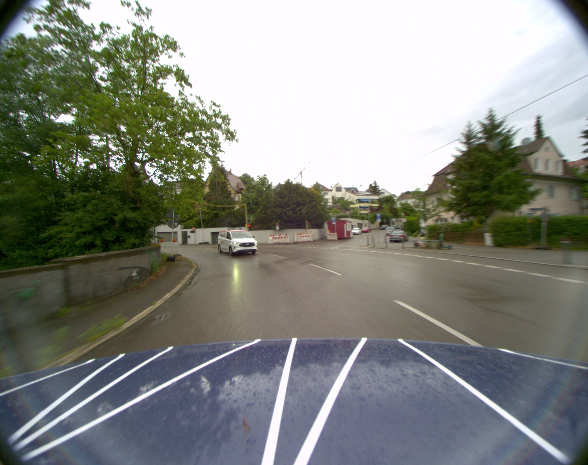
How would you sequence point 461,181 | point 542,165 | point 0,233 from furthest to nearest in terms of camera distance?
point 542,165 > point 461,181 > point 0,233

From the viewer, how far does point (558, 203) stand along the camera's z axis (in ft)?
77.5

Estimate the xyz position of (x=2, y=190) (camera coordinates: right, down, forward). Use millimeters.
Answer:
(-15152, -2296, 10673)

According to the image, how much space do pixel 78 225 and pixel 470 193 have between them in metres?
30.4

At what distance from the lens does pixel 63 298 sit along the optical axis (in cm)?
392

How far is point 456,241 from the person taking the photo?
20788mm

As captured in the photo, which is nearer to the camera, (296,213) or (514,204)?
(514,204)

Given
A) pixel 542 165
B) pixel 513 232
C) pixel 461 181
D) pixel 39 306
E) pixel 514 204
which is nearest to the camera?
pixel 39 306

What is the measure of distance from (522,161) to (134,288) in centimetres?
2970

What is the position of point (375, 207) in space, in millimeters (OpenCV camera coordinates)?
(28088, -9536, 72640)

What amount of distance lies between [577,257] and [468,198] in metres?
12.5

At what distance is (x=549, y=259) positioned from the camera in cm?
936

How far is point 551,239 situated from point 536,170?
14173 millimetres

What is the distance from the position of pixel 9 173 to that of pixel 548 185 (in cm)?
4555

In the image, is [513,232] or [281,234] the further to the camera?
[281,234]

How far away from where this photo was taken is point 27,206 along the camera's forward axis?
429 inches

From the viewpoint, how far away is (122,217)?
10.7m

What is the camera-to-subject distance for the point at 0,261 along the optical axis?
1665 centimetres

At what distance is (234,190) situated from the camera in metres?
46.9

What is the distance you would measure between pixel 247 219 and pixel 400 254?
879 inches

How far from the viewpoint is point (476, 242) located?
18.2 m

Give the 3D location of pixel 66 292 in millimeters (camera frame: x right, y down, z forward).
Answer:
(-4393, 1100, 3966)

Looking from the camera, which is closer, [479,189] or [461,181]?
[479,189]
